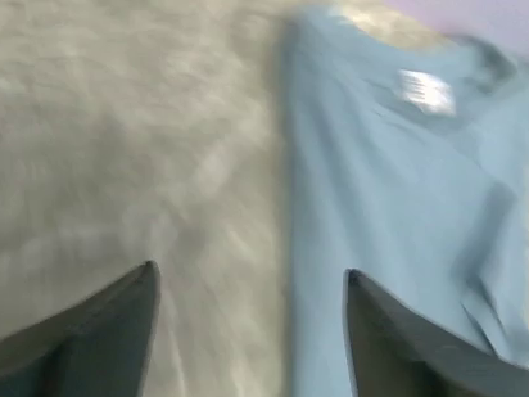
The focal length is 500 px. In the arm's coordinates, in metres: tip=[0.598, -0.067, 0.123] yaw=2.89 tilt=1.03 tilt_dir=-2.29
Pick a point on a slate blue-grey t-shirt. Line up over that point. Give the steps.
Slate blue-grey t-shirt: at (415, 144)
Spot straight below the gripper: (128, 255)
Error right in the image ~ 0.199 m
Error up in the image ~ 0.068 m
Image right, in the arm's axes = (cos(yaw), sin(yaw)) = (cos(2.89), sin(2.89)) = (-0.969, 0.249)
Image up, in the arm's axes = (-sin(yaw), cos(yaw)) = (-0.249, -0.969)
Move = error right * image right + error up * image up = 0.199 * (-0.969, 0.249) + 0.068 * (-0.249, -0.969) = (-0.210, -0.016) m
New position = tip + move = (0.598, -0.067) + (-0.210, -0.016) = (0.388, -0.083) m
Distance to move = sqrt((-0.210)**2 + (-0.016)**2) = 0.211 m
Lined up before the move (within 0.02 m)? 0.211 >= 0.02, so no
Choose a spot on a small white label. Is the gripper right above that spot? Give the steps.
Small white label: at (426, 90)
Spot straight below the gripper: (128, 255)
Error right in the image ~ 0.208 m
Error up in the image ~ 0.105 m
Image right, in the arm's axes = (cos(yaw), sin(yaw)) = (cos(2.89), sin(2.89)) = (-0.969, 0.249)
Image up, in the arm's axes = (-sin(yaw), cos(yaw)) = (-0.249, -0.969)
Move = error right * image right + error up * image up = 0.208 * (-0.969, 0.249) + 0.105 * (-0.249, -0.969) = (-0.228, -0.050) m
New position = tip + move = (0.598, -0.067) + (-0.228, -0.050) = (0.370, -0.117) m
Distance to move = sqrt((-0.228)**2 + (-0.050)**2) = 0.233 m
Lined up (within 0.02 m)? 0.233 >= 0.02, so no
